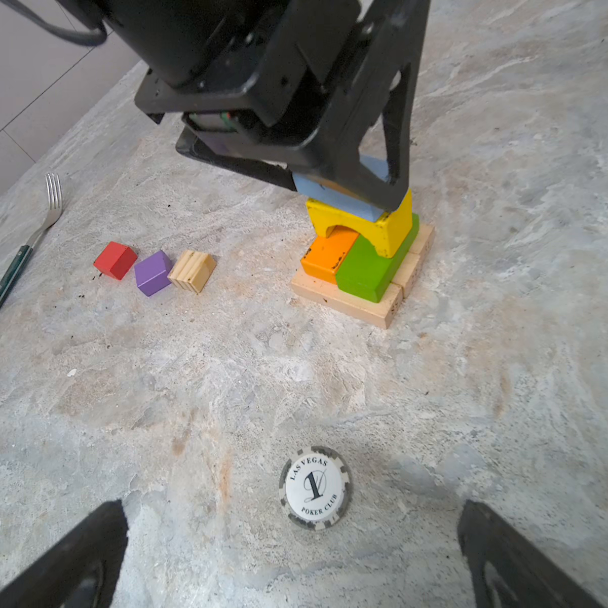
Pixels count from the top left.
The sideways correction needed to align the end effector with the red cube @ (x=115, y=260) is seventeen centimetres left.
In the end effector's frame, the yellow arch @ (x=392, y=223)'s up/down displacement from the approach line is five centimetres up.
The left-right offset of the purple cube @ (x=153, y=272) with respect to the end effector is twelve centimetres left.
Of the tower @ (x=347, y=303) and the striped cube @ (x=192, y=270), the one closer to the gripper's fingertips is the tower.
The forward distance from the fingertips along the approach axis to the orange bar @ (x=329, y=252) is sixteen centimetres.
Along the tool axis, the poker chip @ (x=315, y=487) sits beyond the tool tip by seven centimetres.
With respect to the gripper tips, the lateral displacement of the green bar @ (x=374, y=269) is five centimetres right.
